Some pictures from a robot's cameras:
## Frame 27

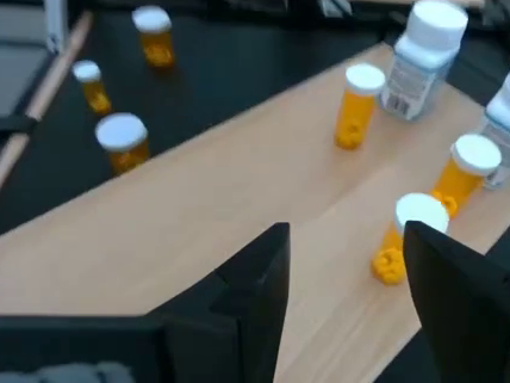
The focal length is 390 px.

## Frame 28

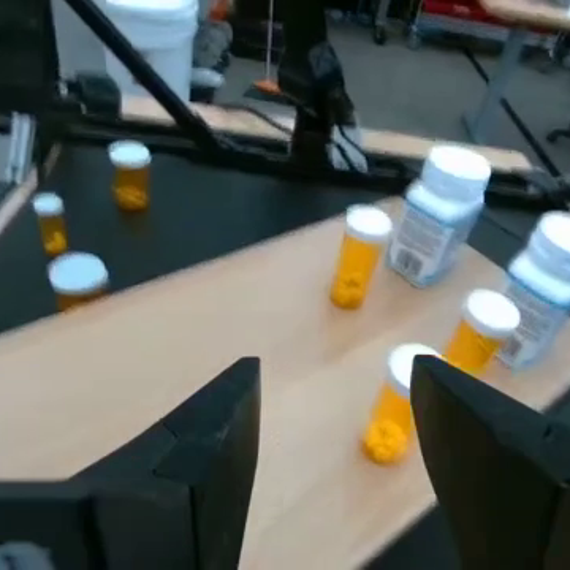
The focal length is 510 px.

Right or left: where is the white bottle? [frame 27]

Right

